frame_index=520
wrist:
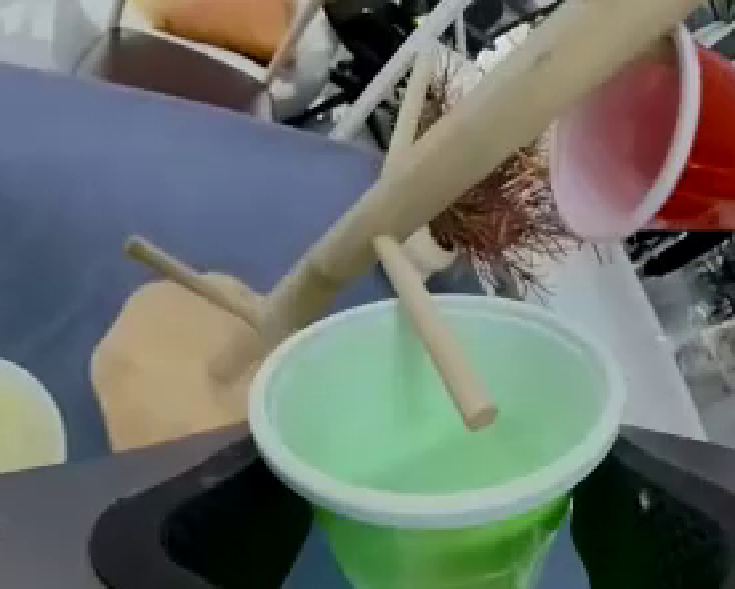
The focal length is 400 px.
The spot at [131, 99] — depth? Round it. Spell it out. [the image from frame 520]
thirty-three centimetres
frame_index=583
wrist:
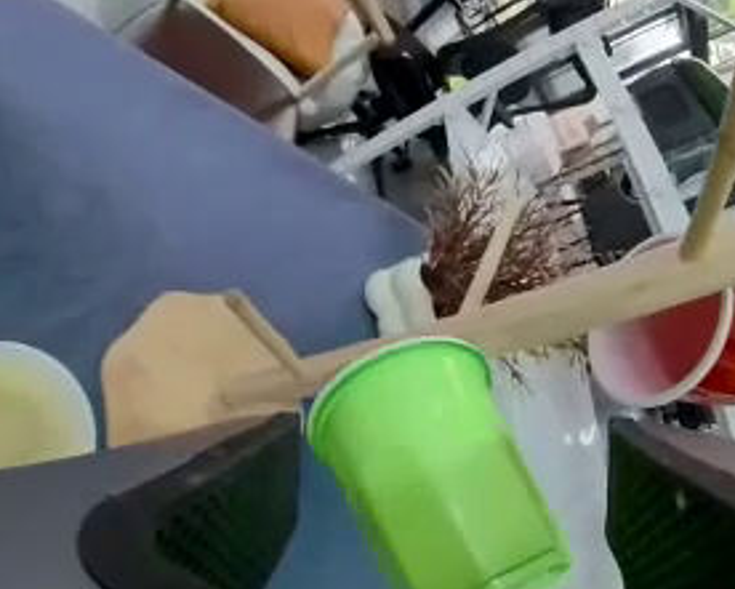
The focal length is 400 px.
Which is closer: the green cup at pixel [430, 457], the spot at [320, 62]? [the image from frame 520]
the green cup at pixel [430, 457]
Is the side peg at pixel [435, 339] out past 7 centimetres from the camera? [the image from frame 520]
yes
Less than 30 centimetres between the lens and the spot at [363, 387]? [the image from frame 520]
yes
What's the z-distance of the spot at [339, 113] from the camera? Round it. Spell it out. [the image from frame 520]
one hundred fifty-seven centimetres
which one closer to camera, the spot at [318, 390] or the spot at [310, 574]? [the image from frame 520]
the spot at [318, 390]
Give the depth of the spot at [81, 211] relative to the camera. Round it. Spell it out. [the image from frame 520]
twenty-eight centimetres
